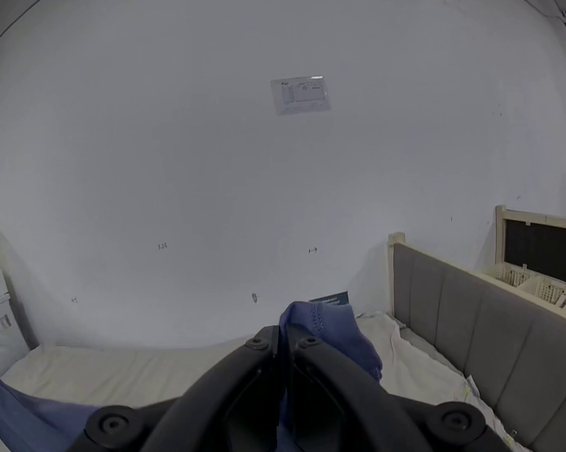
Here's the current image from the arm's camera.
The depth of the point at (89,145) is 822 millimeters.
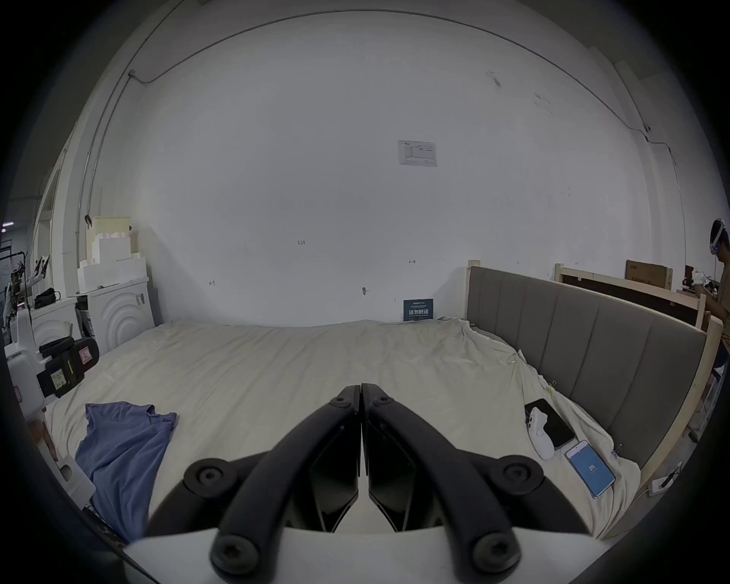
The depth of the point at (250,277) is 1179 millimeters.
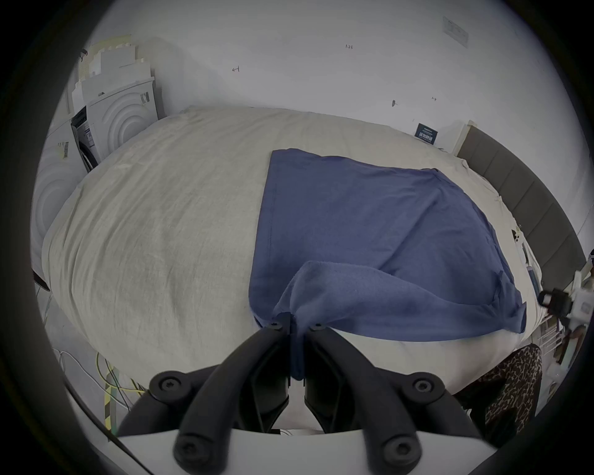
The depth of the blue shirt at (370,224) is 268 millimeters.
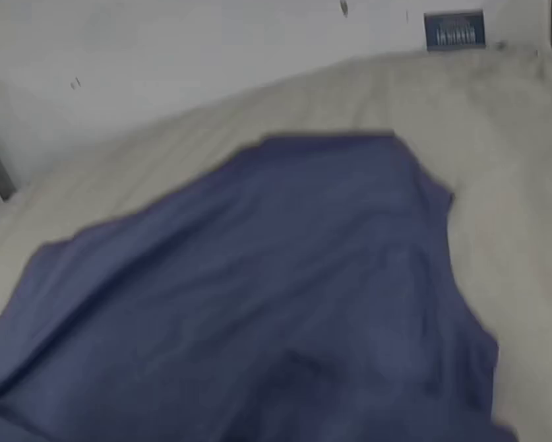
The depth of the point at (512,436) is 149 millimeters.
